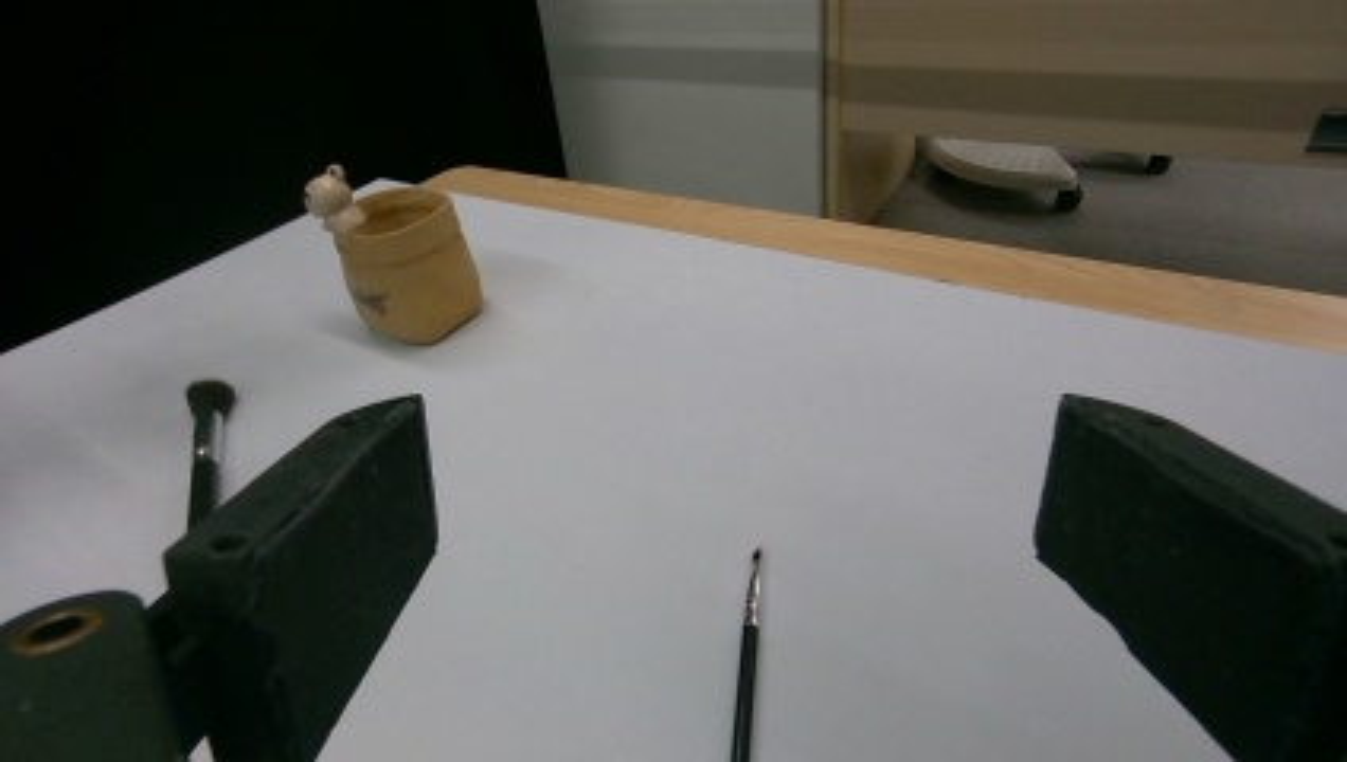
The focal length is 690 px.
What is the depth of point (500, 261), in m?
0.515
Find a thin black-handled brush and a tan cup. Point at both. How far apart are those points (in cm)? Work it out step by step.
Thin black-handled brush: pixel (211, 395), depth ≈ 39.6 cm
Tan cup: pixel (408, 268), depth ≈ 40.3 cm
Offset across the image ≈ 13.4 cm
Depth offset = 40.3 - 39.6 = 0.7 cm
Total distance = sqrt(offset across the image^2 + depth offset^2) = sqrt(13.4^2 + 0.7^2) = 13.4 cm
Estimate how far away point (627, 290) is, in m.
0.456
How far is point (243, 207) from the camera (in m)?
1.154
